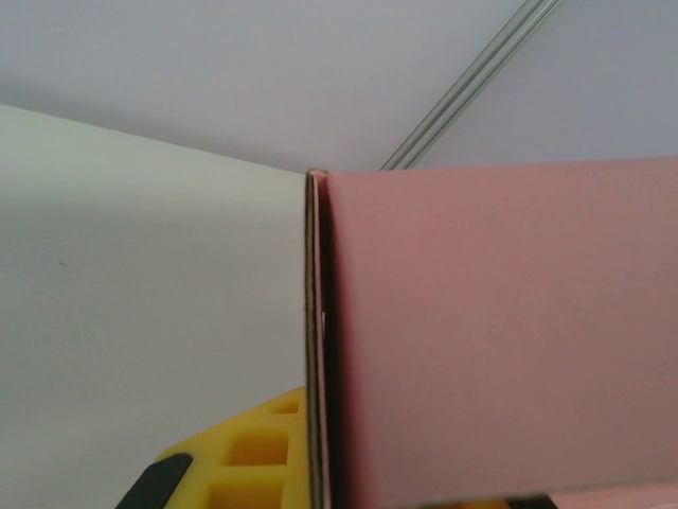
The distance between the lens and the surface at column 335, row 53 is 51 cm.
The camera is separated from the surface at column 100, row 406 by 23 cm.
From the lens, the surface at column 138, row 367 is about 26 cm away.
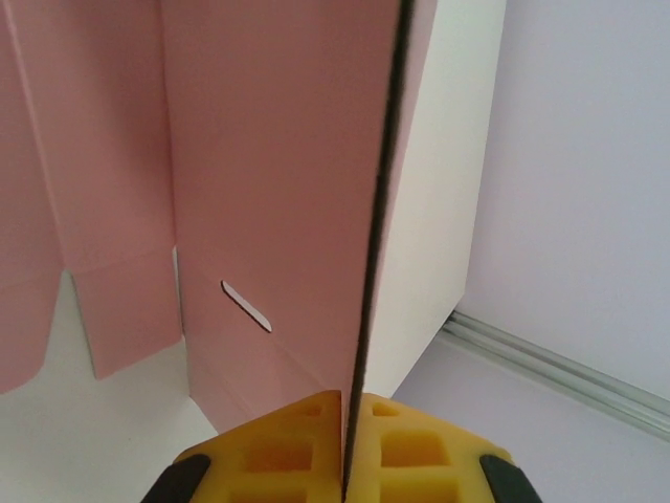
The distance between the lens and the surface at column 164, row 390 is 18 cm.
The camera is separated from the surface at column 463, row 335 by 63 cm.
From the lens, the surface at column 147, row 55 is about 12 cm away.
